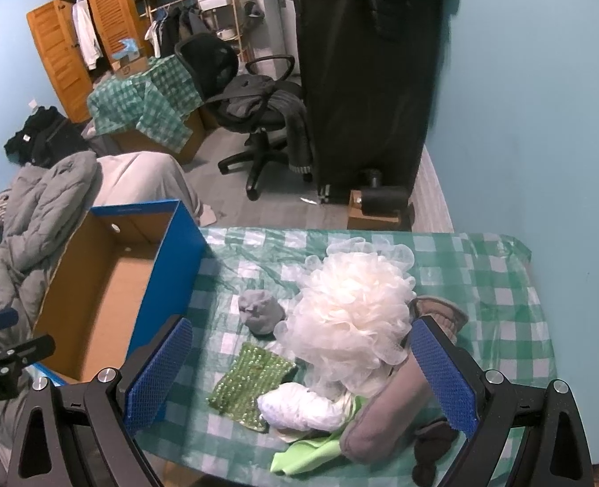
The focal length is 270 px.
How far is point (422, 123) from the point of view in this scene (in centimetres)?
92.6

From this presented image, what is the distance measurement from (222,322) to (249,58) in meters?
2.328

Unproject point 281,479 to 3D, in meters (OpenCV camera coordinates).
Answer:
(-0.022, 0.281, 0.236)

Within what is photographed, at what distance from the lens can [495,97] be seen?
1.393 ft

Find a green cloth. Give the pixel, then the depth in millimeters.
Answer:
(309,451), 236 millimeters

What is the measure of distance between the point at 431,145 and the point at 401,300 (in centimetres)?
88.7

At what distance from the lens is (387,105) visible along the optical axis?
0.890 meters

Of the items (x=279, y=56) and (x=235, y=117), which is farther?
(x=279, y=56)

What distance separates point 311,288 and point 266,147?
1398mm

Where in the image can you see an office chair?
(258, 145)

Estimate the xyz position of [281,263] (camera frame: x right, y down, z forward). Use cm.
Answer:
(-2.7, 3.0, 41.6)

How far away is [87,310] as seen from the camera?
0.387 m

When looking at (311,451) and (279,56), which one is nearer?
(311,451)

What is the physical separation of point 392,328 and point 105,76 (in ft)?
9.944

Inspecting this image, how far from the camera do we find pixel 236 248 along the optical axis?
44.2cm

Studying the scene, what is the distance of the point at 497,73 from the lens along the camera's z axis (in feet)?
1.277

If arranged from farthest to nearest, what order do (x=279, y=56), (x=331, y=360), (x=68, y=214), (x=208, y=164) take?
(x=208, y=164)
(x=279, y=56)
(x=68, y=214)
(x=331, y=360)

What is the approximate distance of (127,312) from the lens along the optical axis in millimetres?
388

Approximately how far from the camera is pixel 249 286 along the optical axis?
399 millimetres
